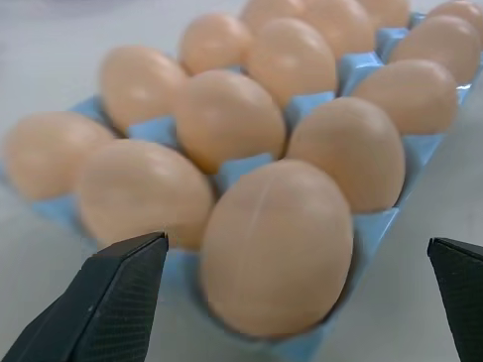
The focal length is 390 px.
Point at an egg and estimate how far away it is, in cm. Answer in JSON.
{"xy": [277, 249], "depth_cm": 9.3}
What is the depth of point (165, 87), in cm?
16.5
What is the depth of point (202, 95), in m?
0.144
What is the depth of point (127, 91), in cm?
16.3
